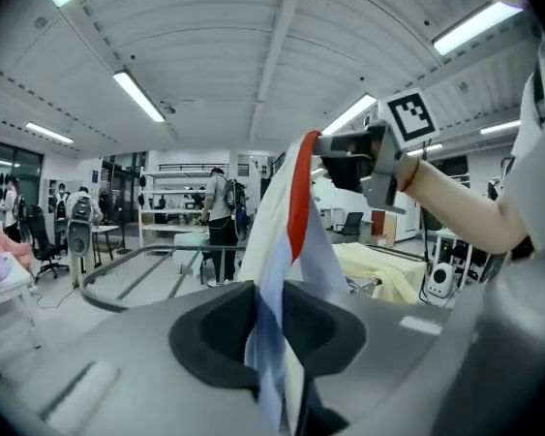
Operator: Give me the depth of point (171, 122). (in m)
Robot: Point (171, 122) sits about 2.34 m away.
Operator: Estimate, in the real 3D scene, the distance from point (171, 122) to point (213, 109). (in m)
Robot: About 1.09 m apart.
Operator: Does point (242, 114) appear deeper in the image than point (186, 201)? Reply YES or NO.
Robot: NO
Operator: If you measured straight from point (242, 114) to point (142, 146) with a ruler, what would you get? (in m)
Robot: Around 2.88 m, point to point.
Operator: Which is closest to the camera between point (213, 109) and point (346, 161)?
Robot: It looks like point (346, 161) is nearer.
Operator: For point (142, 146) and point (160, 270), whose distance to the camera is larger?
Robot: Point (142, 146) is further away.
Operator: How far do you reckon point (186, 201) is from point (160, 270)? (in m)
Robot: About 1.55 m, straight-line.
